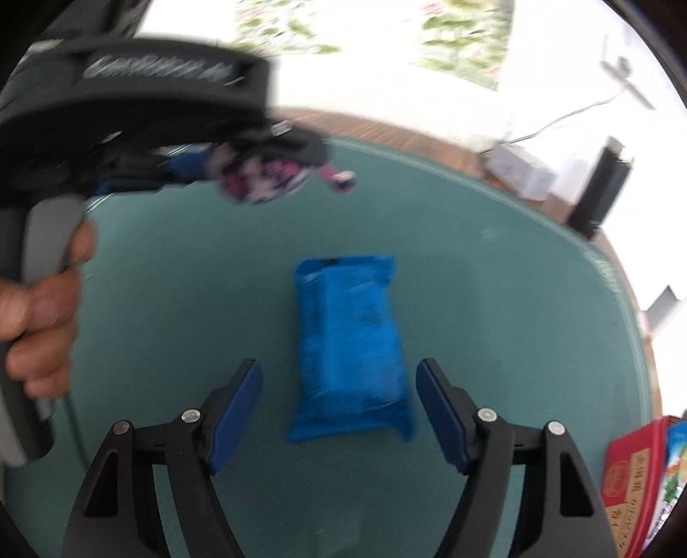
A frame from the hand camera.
How far is the blue plastic packet located at (348, 348) away from pixel (416, 415)? Give it in m.
Answer: About 0.050 m.
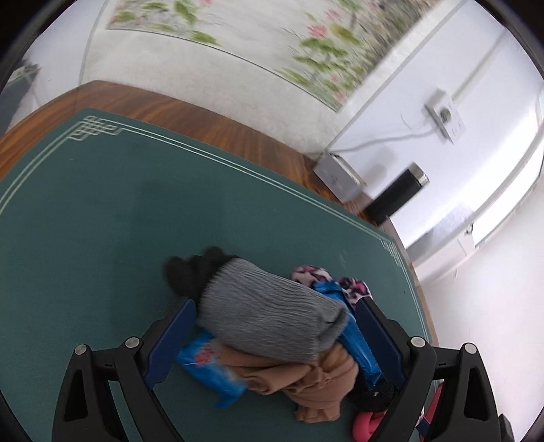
How far is the blue packet located at (207, 367) away from the leopard-print sock located at (354, 286)? Give it in m.
Answer: About 0.154 m.
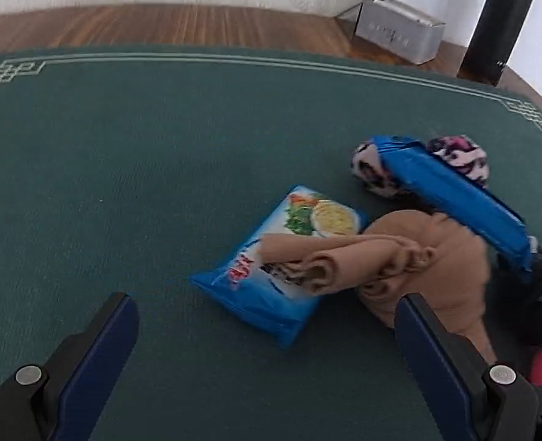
How far is the green mat located at (14, 191) away from the tan cloth located at (389, 260)? Give it in m.
Answer: About 0.220 m.
